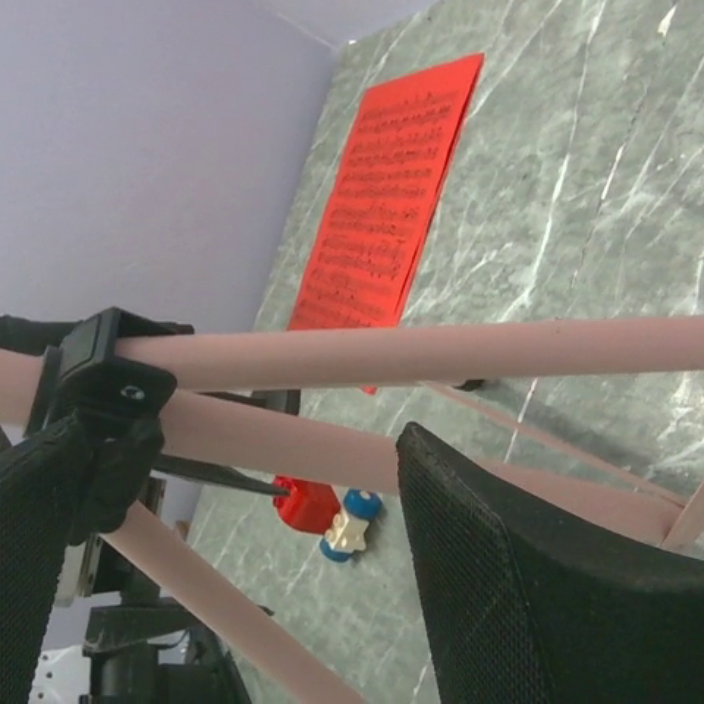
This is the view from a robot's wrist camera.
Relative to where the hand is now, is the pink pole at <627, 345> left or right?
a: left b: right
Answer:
b
